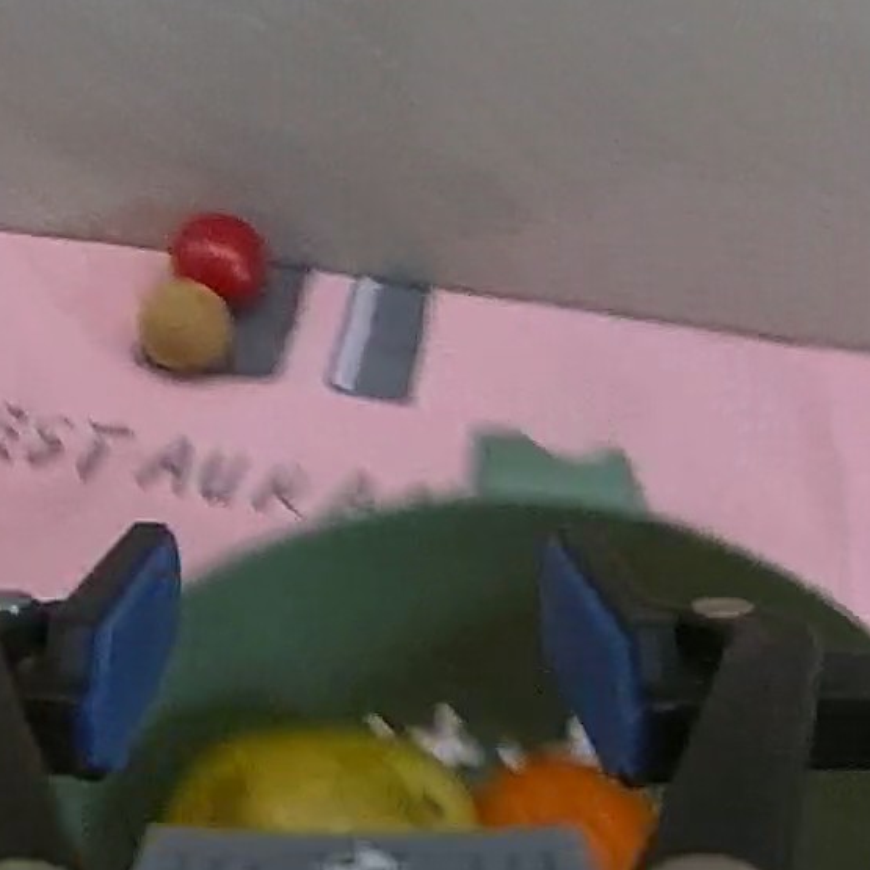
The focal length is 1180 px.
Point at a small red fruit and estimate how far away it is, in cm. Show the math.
Pixel: (221, 254)
Endpoints: (179, 229), (266, 281)
Size in pixels = sqrt((266 - 179)^2 + (281 - 229)^2) = 101 px
Physical size: about 3.1 cm
Distance = focal length * physical size / size in pixels = 1180 * 3.1 / 101 = 36.2 cm
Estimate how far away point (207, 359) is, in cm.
33.8
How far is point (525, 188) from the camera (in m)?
0.355
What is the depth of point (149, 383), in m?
0.339
